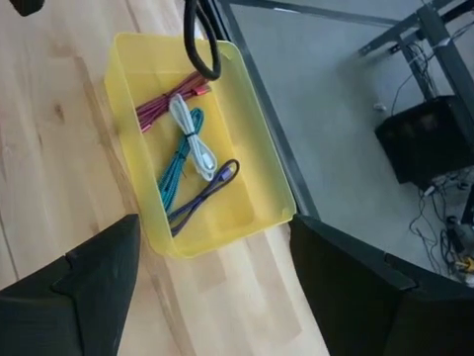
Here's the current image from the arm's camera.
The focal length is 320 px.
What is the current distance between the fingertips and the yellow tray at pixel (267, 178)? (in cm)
35 centimeters

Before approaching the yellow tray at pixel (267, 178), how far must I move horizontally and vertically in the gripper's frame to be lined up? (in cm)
right 9 centimeters and down 10 centimeters

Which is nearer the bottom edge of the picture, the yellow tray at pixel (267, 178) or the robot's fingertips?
the robot's fingertips

